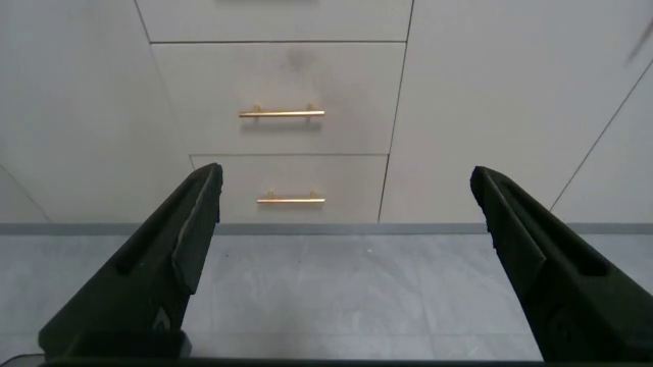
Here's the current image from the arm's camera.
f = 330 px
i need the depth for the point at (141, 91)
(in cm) It's roughly 59.0 centimetres from the lens.
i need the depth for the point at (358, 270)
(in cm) It's roughly 80.4 centimetres from the lens.
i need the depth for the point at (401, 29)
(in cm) It's roughly 52.5 centimetres from the lens.
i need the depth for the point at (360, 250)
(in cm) It's roughly 84.4 centimetres from the lens.
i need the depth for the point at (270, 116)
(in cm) It's roughly 61.7 centimetres from the lens.
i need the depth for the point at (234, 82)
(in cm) It's roughly 58.0 centimetres from the lens.
